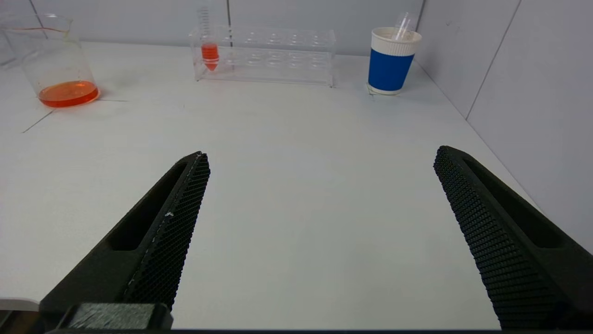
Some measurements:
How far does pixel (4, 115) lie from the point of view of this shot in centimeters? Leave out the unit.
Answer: 39.7
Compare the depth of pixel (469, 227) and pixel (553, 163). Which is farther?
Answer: pixel (553, 163)
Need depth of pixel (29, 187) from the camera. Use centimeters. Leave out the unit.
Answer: 29.7
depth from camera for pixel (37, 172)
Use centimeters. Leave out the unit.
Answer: 31.4
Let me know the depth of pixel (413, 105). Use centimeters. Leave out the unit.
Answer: 48.0
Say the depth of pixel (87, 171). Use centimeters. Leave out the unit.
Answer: 32.0
